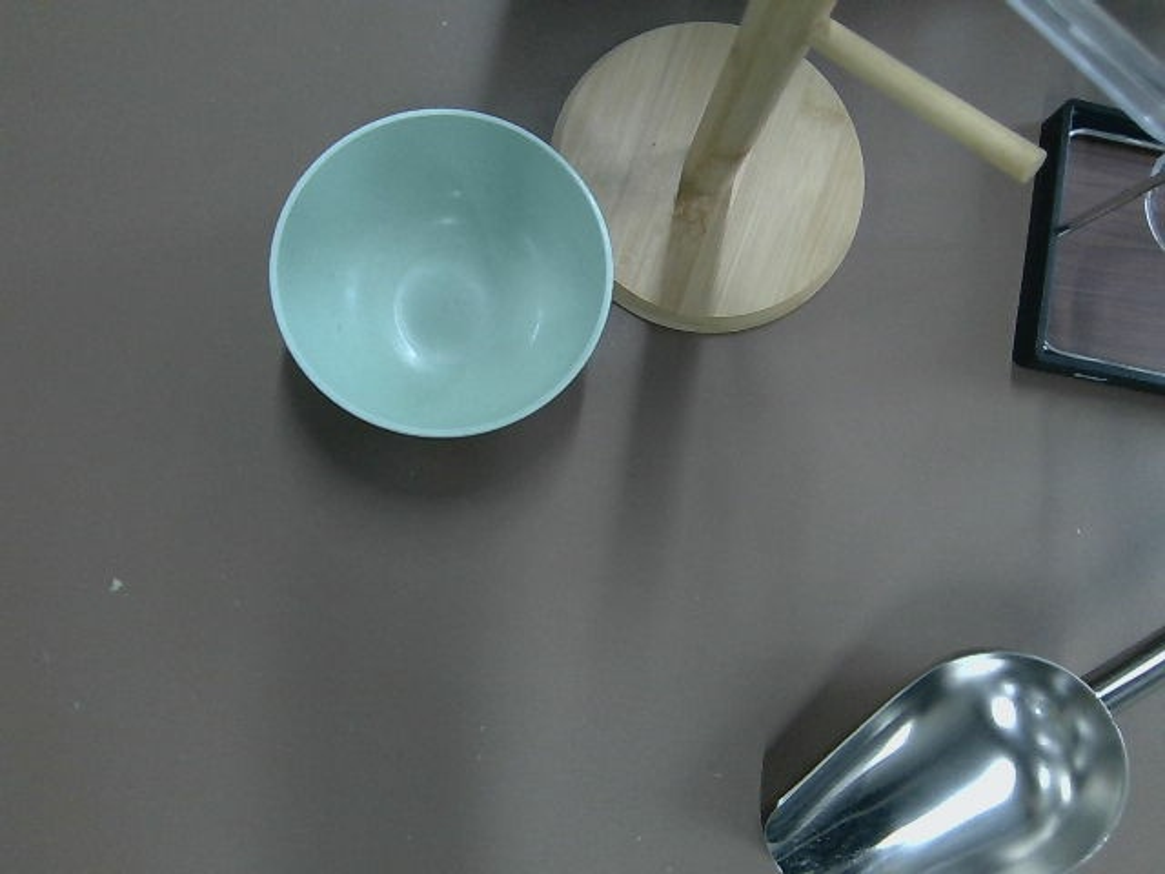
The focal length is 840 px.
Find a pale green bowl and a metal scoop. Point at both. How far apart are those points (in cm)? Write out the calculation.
Pale green bowl: pixel (443, 272), depth ≈ 38.5 cm
Metal scoop: pixel (992, 765), depth ≈ 36.0 cm
Offset across the image ≈ 32.3 cm
Depth offset = 38.5 - 36.0 = 2.5 cm
Straight-line distance = sqrt(offset across the image^2 + depth offset^2) = sqrt(32.3^2 + 2.5^2) = 32.4 cm
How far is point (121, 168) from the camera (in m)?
0.389
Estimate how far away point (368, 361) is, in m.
0.365
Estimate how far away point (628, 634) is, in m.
0.379
